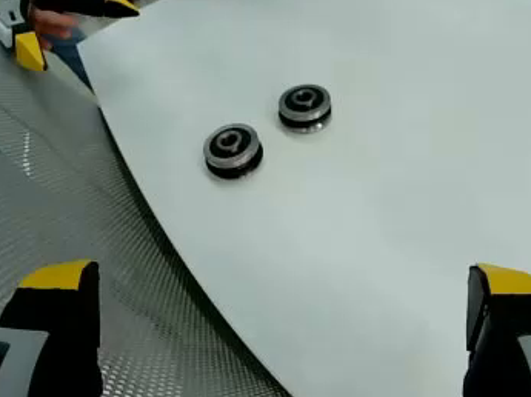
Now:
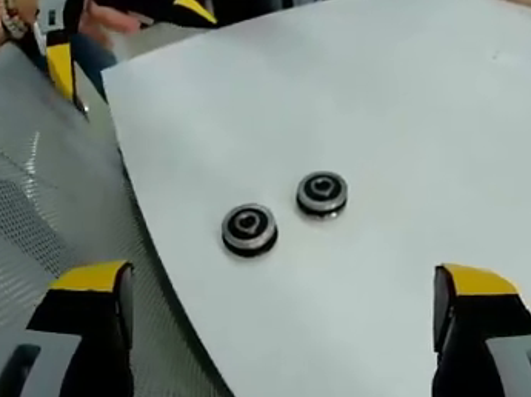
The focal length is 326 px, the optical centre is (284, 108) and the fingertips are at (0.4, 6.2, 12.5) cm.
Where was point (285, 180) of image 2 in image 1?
[265, 98]
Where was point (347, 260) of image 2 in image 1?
[338, 169]
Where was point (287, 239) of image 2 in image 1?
[272, 154]
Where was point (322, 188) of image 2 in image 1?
[304, 99]
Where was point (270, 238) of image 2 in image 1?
[254, 155]
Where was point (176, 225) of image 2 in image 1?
[157, 158]
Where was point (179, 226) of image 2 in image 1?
[160, 159]
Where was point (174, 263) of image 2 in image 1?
[158, 200]
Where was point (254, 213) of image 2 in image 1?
[236, 131]
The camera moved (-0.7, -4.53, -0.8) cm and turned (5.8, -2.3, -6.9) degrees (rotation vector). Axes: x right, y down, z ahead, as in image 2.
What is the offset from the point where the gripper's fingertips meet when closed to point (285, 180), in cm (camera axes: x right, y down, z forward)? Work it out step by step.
Same point in image 1: (265, 98)
Lens distortion: small
Corrected for the turn = (265, 98) rotated by (-5.8, 2.3, 6.9) degrees = (277, 130)
Parallax in y = 130 − 180 = -50 px
Pixels from centre = 130 − 108 = 22 px
Depth = (focal length × move down − pixels from centre × move ahead) / parallax = (326 × (-4.53) − 22 × (-0.8)) / (-50) = (-1476.78 − (-17.6)) / (-50) = -1459.18 / (-50) = 29.2 cm
Right of the camera ≈ 0.1 cm
Down from the camera ≈ 6.6 cm
Offset = (right, down, depth) − fingertips = (0.1, 6.6, 29.2) − (0.4, 6.2, 12.5) = (-0.3, 0.4, 16.7) cm
Between the fingers? no
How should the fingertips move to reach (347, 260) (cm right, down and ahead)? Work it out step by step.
Same point in image 1: (338, 169)
Lens distortion: too large to triangulate
Estimated depth ≈ 22.2 cm
Right of the camera ≈ 4.7 cm
Down from the camera ≈ 11.4 cm
Offset = (right, down, depth) − fingertips = (4.7, 11.4, 22.2) − (0.4, 6.2, 12.5) = (4.3, 5.2, 9.7) cm
Between the fingers? no
